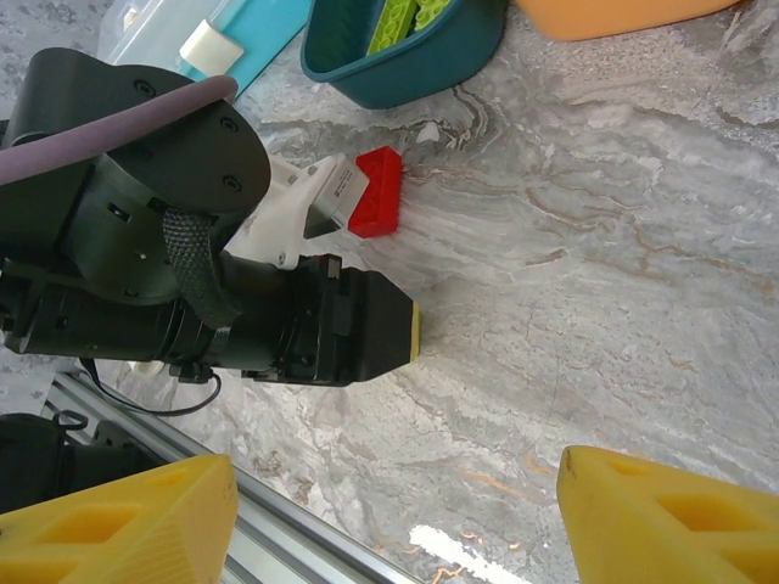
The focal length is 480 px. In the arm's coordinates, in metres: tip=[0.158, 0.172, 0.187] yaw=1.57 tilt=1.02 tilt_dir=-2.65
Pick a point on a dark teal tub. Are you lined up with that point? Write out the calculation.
Dark teal tub: at (447, 51)
Where the gripper would land if lowered straight down: (623, 481)
Gap right in the image ≈ -0.046 m
Gap up in the image ≈ 0.271 m
Image right, in the arm's axes = (cos(yaw), sin(yaw)) = (cos(1.57), sin(1.57)) = (0.001, 1.000)
Image up, in the arm's axes = (-sin(yaw), cos(yaw)) = (-1.000, 0.001)
Move = gap right × image right + gap up × image up = -0.046 × (0.001, 1.000) + 0.271 × (-1.000, 0.001) = (-0.271, -0.046) m
Target = tip + move = (0.158, 0.172) + (-0.271, -0.046) = (-0.113, 0.126) m
Distance to move = √((-0.271)² + (-0.046)²) = 0.275 m
Lined up (within 0.02 m)? 0.275 ≥ 0.02, so no
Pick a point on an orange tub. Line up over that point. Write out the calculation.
Orange tub: at (561, 18)
Where the gripper would land if lowered straight down: (623, 481)
Gap right in the image ≈ 0.026 m (measured parallel to the ground, though from here the point appears left of the landing spot)
Gap up in the image ≈ 0.256 m
Image right, in the arm's axes = (cos(yaw), sin(yaw)) = (cos(1.57), sin(1.57)) = (0.001, 1.000)
Image up, in the arm's axes = (-sin(yaw), cos(yaw)) = (-1.000, 0.001)
Move = gap right × image right + gap up × image up = 0.026 × (0.001, 1.000) + 0.256 × (-1.000, 0.001) = (-0.256, 0.026) m
Target = tip + move = (0.158, 0.172) + (-0.256, 0.026) = (-0.098, 0.198) m
Distance to move = √((-0.256)² + 0.026²) = 0.257 m
Lined up before moving (within 0.02 m)? 0.257 ≥ 0.02, so no
